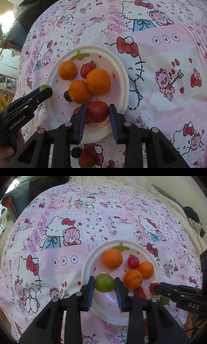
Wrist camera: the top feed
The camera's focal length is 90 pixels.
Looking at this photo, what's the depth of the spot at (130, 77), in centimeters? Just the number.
15.0
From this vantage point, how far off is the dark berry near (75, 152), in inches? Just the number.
5.6
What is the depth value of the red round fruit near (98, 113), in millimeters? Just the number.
112
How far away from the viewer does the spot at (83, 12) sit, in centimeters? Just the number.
24.9
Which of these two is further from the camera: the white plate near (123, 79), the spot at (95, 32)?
spot at (95, 32)
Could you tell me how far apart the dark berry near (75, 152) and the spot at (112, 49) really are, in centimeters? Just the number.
21.5
